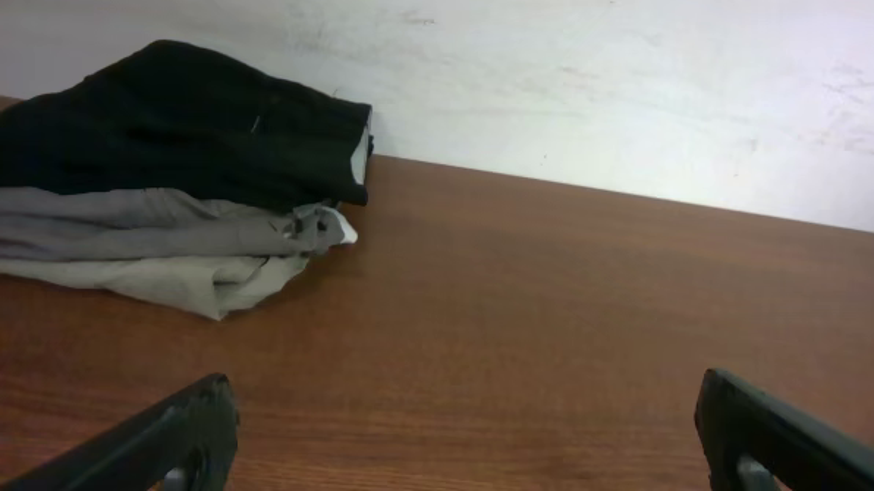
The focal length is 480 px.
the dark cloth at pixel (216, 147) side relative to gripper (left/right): left
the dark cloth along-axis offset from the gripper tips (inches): 11
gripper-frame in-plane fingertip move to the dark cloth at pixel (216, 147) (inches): 7 to the left, 1 down
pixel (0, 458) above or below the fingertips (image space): below
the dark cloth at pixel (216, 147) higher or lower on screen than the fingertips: higher
